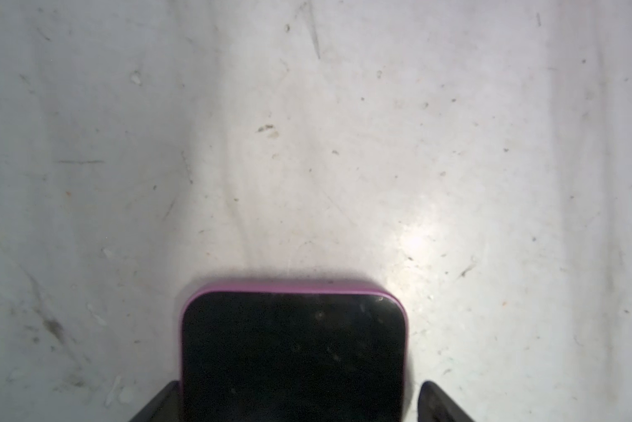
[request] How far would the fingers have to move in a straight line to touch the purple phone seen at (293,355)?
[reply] 18 mm
